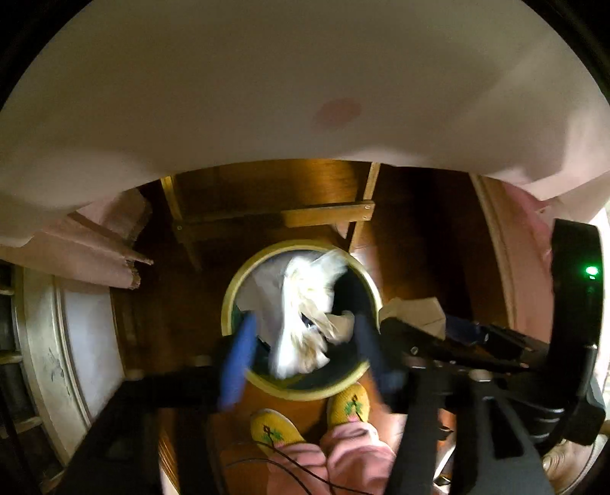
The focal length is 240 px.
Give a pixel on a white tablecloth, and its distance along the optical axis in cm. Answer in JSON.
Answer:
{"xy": [266, 95], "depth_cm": 4.4}

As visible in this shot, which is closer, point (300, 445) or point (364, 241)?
point (300, 445)

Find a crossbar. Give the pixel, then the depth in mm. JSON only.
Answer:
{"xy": [324, 214], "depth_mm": 457}

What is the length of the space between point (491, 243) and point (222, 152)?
58.5 centimetres

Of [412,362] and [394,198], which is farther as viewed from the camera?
[394,198]

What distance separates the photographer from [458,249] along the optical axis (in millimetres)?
577

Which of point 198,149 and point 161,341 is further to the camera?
point 161,341

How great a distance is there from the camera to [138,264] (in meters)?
0.490

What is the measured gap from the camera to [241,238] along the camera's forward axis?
0.558 metres

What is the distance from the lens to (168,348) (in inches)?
18.82

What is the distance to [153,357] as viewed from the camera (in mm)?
464

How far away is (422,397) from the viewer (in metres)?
0.061

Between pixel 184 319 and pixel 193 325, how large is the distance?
27mm

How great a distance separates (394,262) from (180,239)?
0.539m

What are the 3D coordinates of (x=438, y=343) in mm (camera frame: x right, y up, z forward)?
(69, -45, 102)

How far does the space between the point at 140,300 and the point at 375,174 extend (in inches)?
24.46

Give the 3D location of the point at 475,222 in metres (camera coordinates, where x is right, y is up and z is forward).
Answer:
(0.432, 0.088, 0.477)

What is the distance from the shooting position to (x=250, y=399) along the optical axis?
49.4 cm

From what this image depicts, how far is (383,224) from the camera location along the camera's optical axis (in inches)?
25.28

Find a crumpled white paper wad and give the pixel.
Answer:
(309,316)

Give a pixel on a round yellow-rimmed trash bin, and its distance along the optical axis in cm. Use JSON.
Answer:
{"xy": [365, 277], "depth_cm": 34.7}
